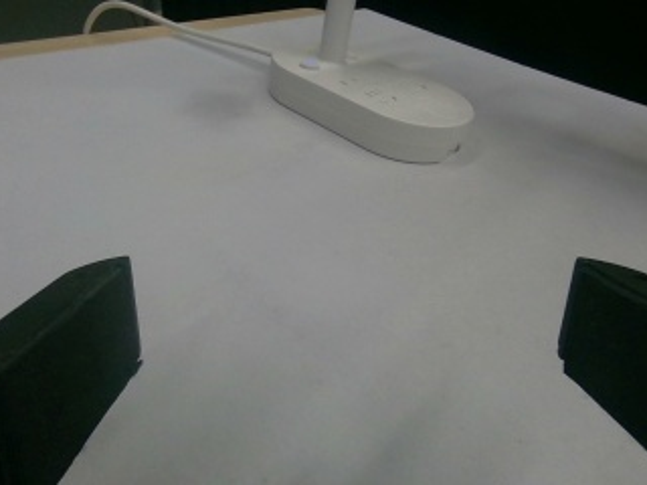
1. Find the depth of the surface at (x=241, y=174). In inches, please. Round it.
11 inches.
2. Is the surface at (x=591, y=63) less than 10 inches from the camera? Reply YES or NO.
NO.
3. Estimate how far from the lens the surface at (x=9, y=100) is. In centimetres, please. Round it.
30 centimetres.
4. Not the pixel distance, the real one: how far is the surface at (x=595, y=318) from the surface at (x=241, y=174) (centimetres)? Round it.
23 centimetres.
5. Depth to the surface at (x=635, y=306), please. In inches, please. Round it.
3 inches.
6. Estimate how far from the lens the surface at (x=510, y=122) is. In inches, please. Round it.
16 inches.
